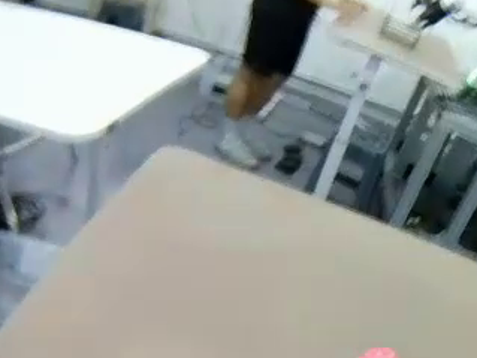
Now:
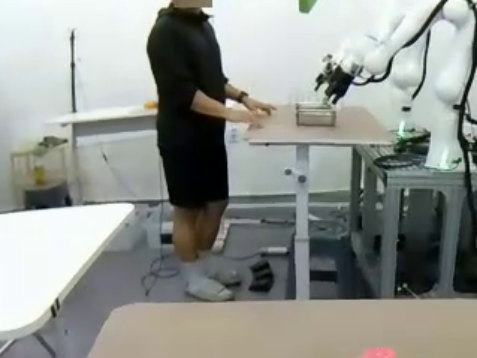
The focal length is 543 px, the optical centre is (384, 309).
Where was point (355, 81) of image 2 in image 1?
[450, 16]
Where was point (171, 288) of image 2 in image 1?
[205, 138]
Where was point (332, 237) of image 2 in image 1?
[369, 150]
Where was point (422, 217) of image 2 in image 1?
[458, 165]
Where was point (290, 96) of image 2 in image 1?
[387, 4]
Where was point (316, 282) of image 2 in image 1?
[338, 184]
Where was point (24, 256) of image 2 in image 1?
[94, 70]
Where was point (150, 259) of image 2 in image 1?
[195, 103]
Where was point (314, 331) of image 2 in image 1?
[323, 229]
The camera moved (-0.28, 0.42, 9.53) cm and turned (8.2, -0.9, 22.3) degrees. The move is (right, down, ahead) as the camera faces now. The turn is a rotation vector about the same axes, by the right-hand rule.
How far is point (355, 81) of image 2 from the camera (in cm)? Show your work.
Match in image 1: (450, 16)
Lens distortion: too large to triangulate
Estimated depth ≈ 230.7 cm
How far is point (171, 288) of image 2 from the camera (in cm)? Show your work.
Match in image 1: (205, 138)
Lens distortion: too large to triangulate
Estimated depth ≈ 287.3 cm
